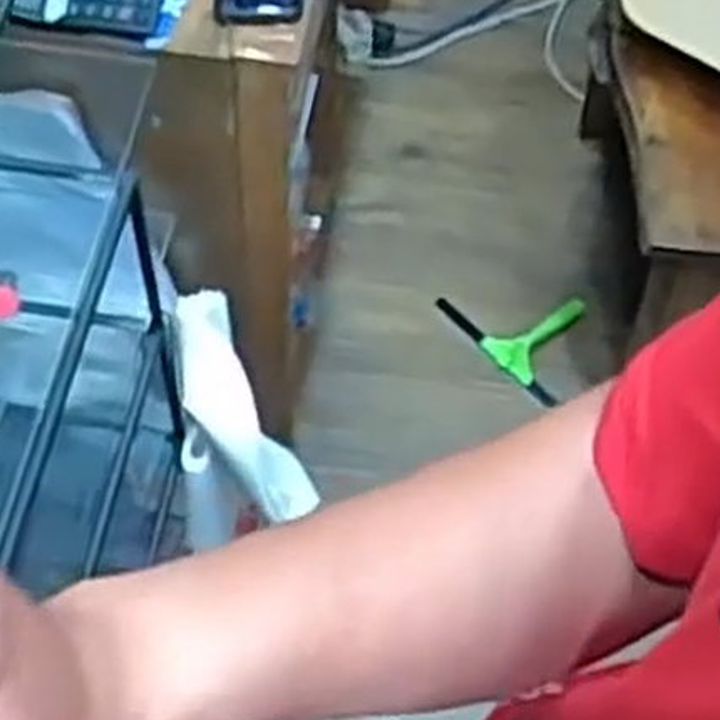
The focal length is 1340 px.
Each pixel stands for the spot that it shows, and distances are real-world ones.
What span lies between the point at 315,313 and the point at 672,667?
1541 mm

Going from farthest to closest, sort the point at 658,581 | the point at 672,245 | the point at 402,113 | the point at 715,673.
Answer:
the point at 402,113
the point at 672,245
the point at 658,581
the point at 715,673

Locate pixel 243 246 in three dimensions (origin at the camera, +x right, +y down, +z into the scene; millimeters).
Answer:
(-123, -120, 1414)

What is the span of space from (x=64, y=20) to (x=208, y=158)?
0.808 feet

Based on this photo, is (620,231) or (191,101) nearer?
(191,101)

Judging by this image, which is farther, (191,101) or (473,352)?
(473,352)

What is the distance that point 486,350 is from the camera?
1841 millimetres

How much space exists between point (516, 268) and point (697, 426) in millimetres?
1551

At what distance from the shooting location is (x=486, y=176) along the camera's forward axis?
1987mm

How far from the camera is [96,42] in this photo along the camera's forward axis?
1093 millimetres

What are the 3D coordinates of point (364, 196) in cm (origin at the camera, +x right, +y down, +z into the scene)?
(0.6, -23.8, 194.5)

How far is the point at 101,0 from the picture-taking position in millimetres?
1121

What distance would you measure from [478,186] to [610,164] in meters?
0.196

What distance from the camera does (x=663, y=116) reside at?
1.436 metres

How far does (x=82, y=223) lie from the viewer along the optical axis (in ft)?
4.064

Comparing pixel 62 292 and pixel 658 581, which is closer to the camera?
pixel 658 581

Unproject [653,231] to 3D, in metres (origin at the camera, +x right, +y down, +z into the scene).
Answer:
(0.301, -0.132, 1.366)

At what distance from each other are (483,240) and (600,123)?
10.73 inches

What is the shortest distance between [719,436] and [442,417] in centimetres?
138.5

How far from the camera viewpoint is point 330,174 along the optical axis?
6.350 feet

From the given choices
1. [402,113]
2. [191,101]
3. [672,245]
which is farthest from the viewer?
[402,113]

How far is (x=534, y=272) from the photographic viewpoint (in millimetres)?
1937

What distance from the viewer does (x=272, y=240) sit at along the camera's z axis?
1.448 meters
